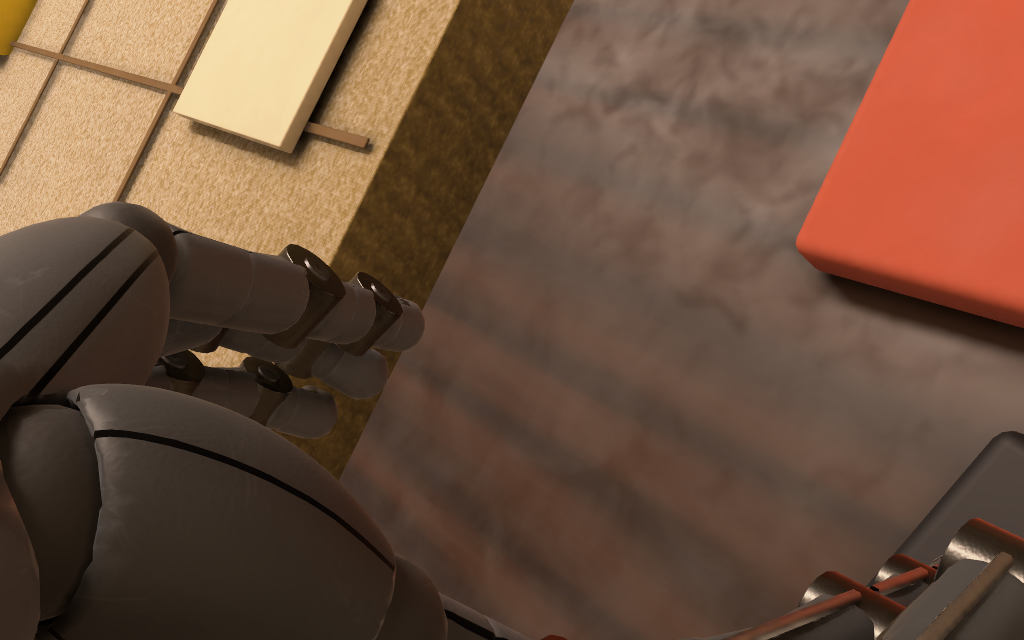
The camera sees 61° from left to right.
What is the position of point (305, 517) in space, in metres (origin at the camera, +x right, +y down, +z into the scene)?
(-0.020, 0.019, 0.083)

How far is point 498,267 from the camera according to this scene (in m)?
0.532

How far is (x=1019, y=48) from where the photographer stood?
1.121 feet

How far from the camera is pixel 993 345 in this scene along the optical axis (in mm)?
340

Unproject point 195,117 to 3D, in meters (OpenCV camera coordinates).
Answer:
(-0.337, -0.215, 0.926)

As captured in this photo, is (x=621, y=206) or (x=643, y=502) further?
(x=621, y=206)

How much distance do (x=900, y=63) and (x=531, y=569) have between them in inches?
11.51

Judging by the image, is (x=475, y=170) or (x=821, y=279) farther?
(x=475, y=170)

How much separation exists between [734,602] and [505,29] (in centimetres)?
55.5

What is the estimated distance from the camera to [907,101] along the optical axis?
36.4cm

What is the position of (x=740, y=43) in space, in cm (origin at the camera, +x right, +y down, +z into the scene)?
(12.3, -14.9, 47.0)

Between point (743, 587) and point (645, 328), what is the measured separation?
137mm

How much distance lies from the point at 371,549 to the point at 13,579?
34 mm

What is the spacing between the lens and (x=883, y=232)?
35.2 centimetres

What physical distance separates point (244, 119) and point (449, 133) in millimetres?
228

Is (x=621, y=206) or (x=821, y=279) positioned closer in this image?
(x=821, y=279)

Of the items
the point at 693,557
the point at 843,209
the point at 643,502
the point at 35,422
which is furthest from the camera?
the point at 643,502

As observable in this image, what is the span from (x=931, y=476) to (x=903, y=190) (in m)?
0.114

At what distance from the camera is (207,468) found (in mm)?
78

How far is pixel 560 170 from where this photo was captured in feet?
1.725

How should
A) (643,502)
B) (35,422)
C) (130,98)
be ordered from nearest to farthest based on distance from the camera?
(35,422)
(643,502)
(130,98)

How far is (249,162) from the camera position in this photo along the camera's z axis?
0.869 meters

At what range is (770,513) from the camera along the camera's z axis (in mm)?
374
